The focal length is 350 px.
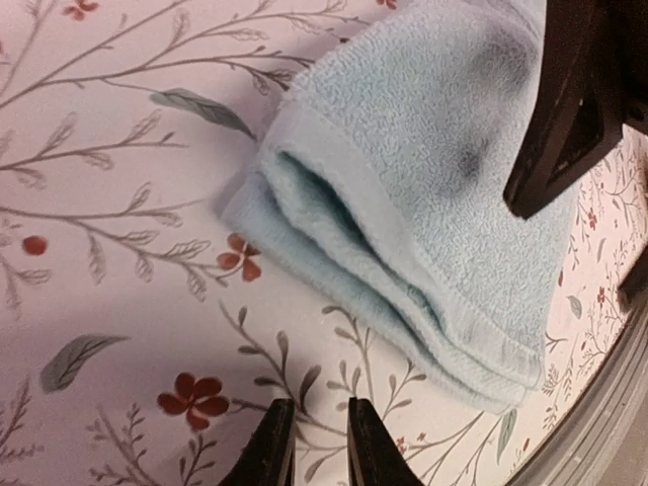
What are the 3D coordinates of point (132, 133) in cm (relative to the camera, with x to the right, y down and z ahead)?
(-5.5, -3.0, 8.7)

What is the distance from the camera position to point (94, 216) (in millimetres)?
81

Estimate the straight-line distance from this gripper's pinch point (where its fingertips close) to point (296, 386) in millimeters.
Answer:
13

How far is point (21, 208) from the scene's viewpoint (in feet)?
0.23

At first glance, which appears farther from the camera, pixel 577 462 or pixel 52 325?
pixel 577 462

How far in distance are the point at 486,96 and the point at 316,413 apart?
13.5 cm

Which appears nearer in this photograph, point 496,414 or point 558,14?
point 558,14

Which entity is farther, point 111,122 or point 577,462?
point 577,462

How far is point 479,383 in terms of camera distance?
0.386ft

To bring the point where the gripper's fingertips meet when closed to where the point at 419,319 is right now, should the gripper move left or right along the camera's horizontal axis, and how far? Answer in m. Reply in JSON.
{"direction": "right", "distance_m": 0.030}

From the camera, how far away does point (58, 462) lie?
2.65 inches

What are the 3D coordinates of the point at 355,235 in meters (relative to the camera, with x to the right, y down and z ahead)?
(0.009, -0.001, 0.091)

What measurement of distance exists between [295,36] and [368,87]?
1.59 inches

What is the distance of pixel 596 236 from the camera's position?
0.21 m

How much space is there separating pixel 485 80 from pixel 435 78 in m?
0.03

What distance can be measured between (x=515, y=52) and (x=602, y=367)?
268mm

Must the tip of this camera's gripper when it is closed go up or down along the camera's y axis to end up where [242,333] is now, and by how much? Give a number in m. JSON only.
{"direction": "up", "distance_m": 0.024}

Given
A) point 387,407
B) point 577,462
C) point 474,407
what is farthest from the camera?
point 577,462

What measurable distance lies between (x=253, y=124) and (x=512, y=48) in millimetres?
126

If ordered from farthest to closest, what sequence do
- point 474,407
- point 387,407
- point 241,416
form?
point 474,407 > point 387,407 > point 241,416

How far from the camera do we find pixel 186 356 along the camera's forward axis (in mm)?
89

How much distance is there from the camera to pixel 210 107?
9.7cm

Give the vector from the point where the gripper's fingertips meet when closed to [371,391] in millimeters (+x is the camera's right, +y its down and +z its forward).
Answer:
(17, 2, 19)

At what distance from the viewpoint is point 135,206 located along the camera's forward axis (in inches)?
3.39

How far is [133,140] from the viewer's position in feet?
0.28

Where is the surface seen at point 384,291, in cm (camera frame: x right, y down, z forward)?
(1.8, 1.5, 9.7)

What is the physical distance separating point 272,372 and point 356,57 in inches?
3.88
